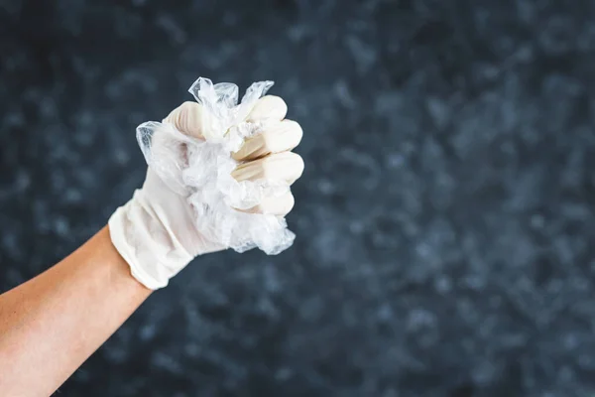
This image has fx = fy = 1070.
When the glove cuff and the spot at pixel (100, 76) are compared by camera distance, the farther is the spot at pixel (100, 76).
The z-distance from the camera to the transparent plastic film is 74.7 centimetres.
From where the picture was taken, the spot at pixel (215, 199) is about 75.6 centimetres away.
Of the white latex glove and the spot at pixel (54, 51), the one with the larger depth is the spot at pixel (54, 51).
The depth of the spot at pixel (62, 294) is 74.5 centimetres.
